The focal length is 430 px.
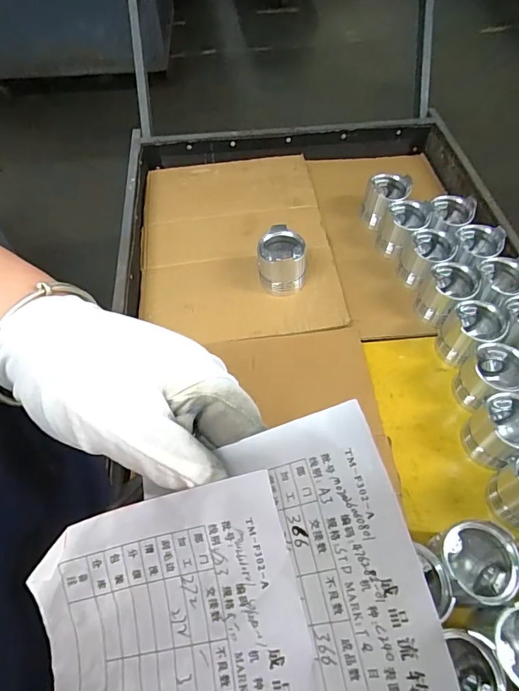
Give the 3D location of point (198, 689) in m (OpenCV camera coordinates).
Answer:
(-0.021, 0.119, 0.147)

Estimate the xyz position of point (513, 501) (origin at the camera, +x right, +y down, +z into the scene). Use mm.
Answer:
(331, 203, 557)

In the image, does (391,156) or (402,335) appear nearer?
(402,335)

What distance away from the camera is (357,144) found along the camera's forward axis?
3.399 ft

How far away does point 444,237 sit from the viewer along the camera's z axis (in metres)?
0.78

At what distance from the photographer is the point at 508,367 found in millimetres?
656

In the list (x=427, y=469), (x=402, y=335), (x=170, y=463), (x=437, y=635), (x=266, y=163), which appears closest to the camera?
(x=437, y=635)

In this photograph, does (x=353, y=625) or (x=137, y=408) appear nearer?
(x=353, y=625)

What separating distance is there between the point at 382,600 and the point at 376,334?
0.64 m

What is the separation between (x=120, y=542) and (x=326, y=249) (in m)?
0.74

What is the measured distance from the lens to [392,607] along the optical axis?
0.14 meters

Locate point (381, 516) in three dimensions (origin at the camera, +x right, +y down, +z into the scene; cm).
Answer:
(4.1, 5.8, 14.6)

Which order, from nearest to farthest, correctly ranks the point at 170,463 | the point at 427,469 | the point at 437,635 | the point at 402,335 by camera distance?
the point at 437,635, the point at 170,463, the point at 427,469, the point at 402,335

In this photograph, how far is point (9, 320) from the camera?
18.4cm

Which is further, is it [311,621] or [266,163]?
[266,163]

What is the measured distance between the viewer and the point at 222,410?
0.17m

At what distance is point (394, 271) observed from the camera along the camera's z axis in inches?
32.78

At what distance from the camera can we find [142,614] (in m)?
0.16

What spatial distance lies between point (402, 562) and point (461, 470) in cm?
55.0

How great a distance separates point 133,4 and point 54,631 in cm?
125.0

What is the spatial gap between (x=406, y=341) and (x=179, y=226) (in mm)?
530

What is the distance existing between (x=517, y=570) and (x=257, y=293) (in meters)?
0.56

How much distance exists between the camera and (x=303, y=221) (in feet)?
2.93
